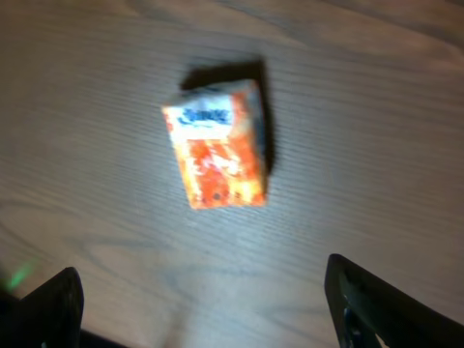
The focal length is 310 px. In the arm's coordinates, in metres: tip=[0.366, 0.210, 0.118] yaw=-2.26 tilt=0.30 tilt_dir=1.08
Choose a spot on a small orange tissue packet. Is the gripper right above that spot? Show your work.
Small orange tissue packet: at (213, 115)
Spot straight below the gripper: (245, 157)
Error right in the picture: about -0.019 m
Error up in the picture: about 0.023 m
Picture right, in the arm's axes = (cos(yaw), sin(yaw)) = (cos(-2.26), sin(-2.26)) = (-0.636, -0.772)
Picture up, in the arm's axes = (-sin(yaw), cos(yaw)) = (0.772, -0.636)
Move = error right * picture right + error up * picture up = -0.019 * (-0.636, -0.772) + 0.023 * (0.772, -0.636) = (0.030, 0.000) m
Target = tip + move = (0.366, 0.210) + (0.030, 0.000) = (0.396, 0.210) m
Length of the move = sqrt(0.030^2 + 0.000^2) = 0.030 m
Lined up (within 0.02 m)? 0.030 >= 0.02, so no
